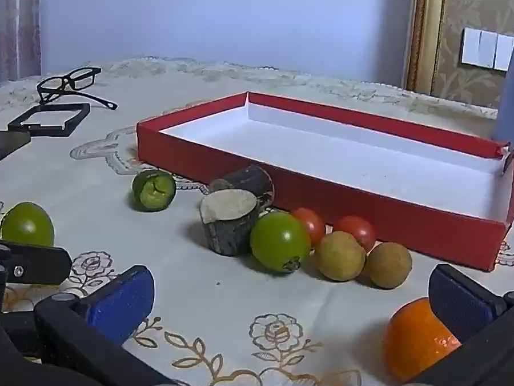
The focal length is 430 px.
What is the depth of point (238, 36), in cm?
115.6
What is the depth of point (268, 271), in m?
0.240
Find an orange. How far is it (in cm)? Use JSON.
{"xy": [416, 342], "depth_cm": 15.9}
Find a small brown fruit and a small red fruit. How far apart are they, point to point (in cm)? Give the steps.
Small brown fruit: at (387, 267), depth ~ 22.3 cm
Small red fruit: at (355, 226), depth ~ 25.7 cm
Offset in the image plane ~ 2.2 cm
Depth offset = 25.7 - 22.3 = 3.4 cm
Straight-line distance = sqrt(offset in the image plane**2 + depth offset**2) = sqrt(2.2**2 + 3.4**2) = 4.0 cm
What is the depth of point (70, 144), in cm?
40.7
